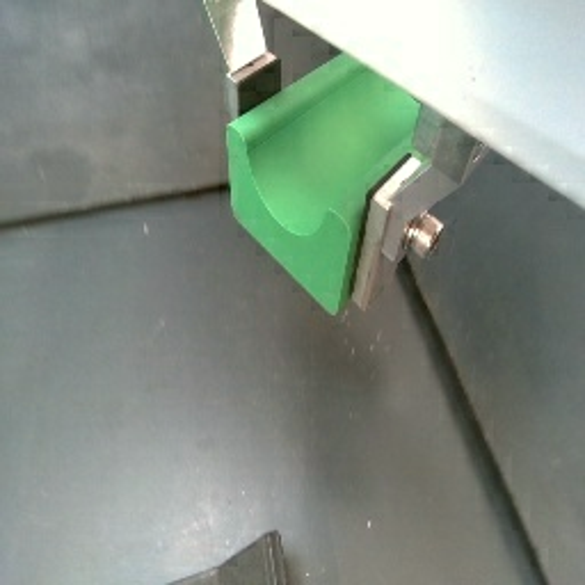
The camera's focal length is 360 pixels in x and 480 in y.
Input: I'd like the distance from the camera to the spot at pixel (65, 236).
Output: 0.273 meters.
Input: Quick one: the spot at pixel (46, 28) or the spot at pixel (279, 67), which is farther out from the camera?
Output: The spot at pixel (46, 28).
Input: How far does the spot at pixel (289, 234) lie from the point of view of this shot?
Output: 0.138 meters.
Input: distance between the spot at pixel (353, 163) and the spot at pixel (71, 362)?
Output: 0.193 meters.
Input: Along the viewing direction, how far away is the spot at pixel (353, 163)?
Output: 0.161 meters.
